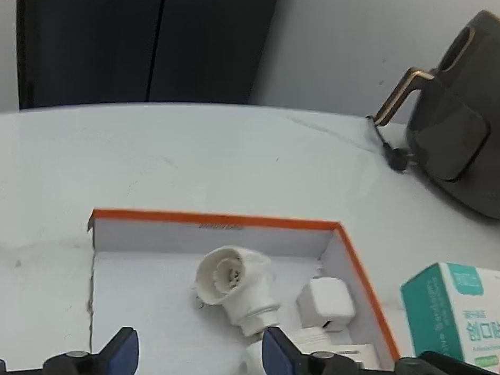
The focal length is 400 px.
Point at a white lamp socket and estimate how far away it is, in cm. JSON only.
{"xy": [238, 287], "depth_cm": 28.9}
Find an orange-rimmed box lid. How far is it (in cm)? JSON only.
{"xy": [359, 273], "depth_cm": 33.3}
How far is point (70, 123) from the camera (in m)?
0.480
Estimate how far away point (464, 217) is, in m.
0.536
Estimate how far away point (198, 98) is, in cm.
142.1
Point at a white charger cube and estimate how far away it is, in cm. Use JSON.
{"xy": [326, 303], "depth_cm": 32.3}
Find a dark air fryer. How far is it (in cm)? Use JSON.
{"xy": [491, 117], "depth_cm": 44.0}
